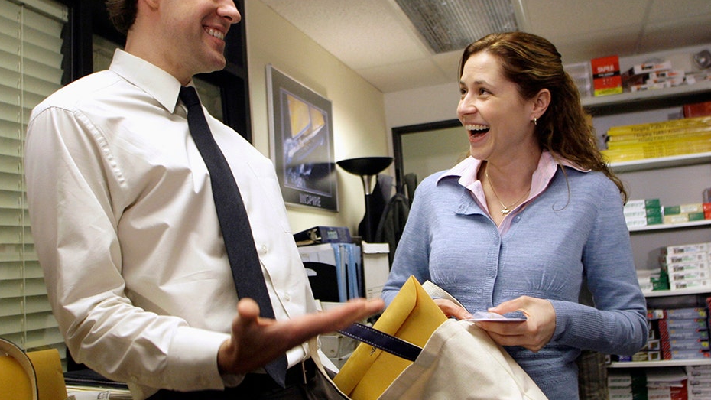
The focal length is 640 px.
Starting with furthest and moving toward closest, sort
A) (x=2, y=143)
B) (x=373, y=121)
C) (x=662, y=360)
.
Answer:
(x=373, y=121) → (x=662, y=360) → (x=2, y=143)

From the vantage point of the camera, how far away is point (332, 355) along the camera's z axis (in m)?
2.90

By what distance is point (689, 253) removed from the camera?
419 centimetres

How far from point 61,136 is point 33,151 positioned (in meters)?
0.05

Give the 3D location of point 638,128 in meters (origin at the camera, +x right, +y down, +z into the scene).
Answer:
(1.93, -0.49, 4.42)

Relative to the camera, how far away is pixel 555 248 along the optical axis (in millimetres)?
1339

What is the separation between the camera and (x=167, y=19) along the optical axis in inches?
44.0

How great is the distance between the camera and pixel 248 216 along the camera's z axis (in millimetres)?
1026

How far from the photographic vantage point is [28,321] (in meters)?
2.06

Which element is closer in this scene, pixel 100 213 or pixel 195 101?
pixel 100 213

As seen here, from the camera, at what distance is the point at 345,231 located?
344 cm

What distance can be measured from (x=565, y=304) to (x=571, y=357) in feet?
0.54

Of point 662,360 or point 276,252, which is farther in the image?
point 662,360

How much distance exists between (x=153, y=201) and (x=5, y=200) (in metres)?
1.38

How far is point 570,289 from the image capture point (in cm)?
135

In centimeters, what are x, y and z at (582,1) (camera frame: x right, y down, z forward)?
(135, -119, 386)

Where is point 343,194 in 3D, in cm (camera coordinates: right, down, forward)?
(-9, -4, 458)

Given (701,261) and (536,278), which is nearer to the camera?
(536,278)

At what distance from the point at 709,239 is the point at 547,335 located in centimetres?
397

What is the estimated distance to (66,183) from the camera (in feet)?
2.78

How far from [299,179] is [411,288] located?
2.71 metres

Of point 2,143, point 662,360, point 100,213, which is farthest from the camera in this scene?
point 662,360

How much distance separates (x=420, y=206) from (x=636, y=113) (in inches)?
150
